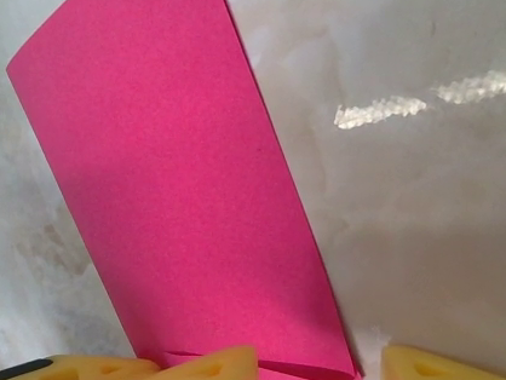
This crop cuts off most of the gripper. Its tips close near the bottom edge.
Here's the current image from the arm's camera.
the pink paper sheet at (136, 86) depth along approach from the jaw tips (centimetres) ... 4.5
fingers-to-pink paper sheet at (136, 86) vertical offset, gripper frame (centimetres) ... up by 4.5
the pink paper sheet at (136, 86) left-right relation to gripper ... left
